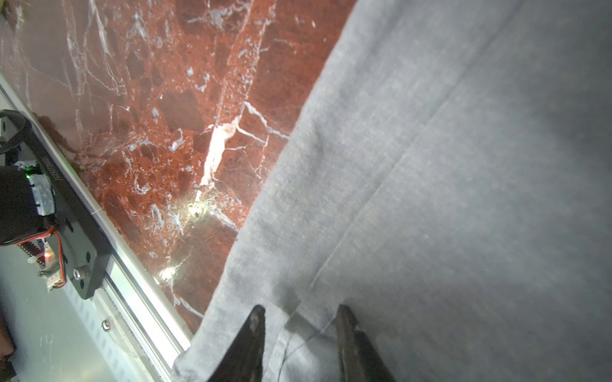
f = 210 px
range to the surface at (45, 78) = 193 millimeters.
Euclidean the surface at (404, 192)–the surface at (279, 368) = 100 millimeters.
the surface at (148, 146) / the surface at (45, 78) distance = 153 millimeters.
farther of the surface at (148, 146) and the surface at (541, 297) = The surface at (148, 146).
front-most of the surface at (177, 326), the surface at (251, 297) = The surface at (251, 297).
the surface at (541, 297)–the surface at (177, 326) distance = 196 millimeters.
